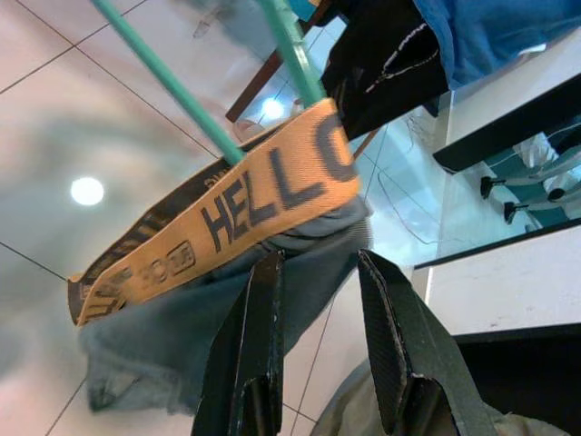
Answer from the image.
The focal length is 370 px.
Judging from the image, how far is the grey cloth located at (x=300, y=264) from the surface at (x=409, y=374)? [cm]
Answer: 4.9 centimetres
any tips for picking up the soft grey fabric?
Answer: pinch a fold and lift slowly
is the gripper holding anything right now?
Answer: no, its jaws are open
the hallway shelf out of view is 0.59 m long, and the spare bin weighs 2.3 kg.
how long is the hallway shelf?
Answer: 0.59 m
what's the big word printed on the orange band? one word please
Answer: hello
